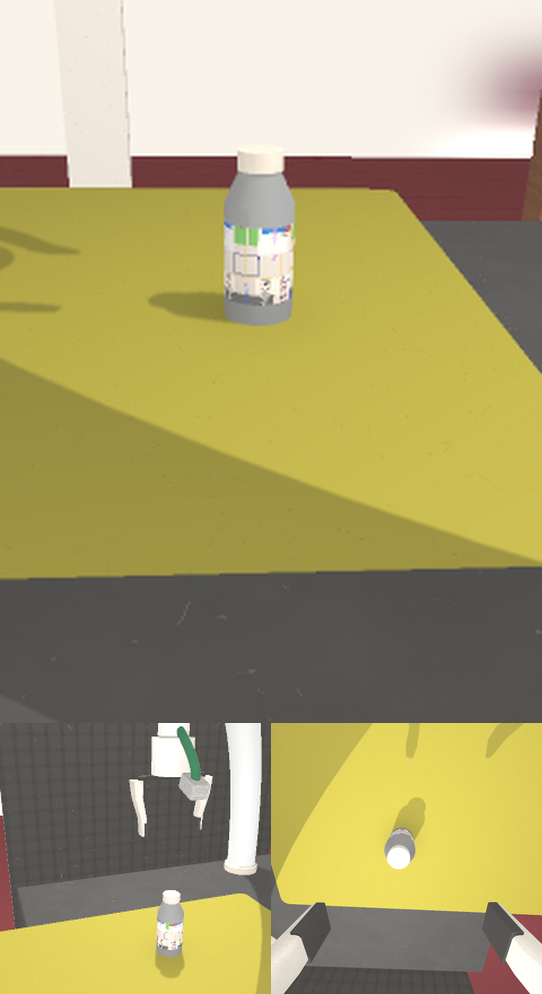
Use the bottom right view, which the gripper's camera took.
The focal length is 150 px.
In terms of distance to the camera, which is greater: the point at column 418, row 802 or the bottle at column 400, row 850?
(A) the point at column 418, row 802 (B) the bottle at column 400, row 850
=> (A)
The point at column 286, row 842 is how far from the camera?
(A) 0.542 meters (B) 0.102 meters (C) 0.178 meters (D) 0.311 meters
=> (D)
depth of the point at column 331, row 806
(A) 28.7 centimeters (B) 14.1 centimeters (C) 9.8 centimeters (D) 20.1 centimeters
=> (A)
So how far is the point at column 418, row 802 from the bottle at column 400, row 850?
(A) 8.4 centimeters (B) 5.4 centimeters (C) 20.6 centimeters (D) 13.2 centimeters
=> (D)
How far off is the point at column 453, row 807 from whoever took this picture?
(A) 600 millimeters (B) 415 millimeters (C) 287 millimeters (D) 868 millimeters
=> (C)
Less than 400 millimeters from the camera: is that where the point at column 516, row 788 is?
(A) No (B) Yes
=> (B)
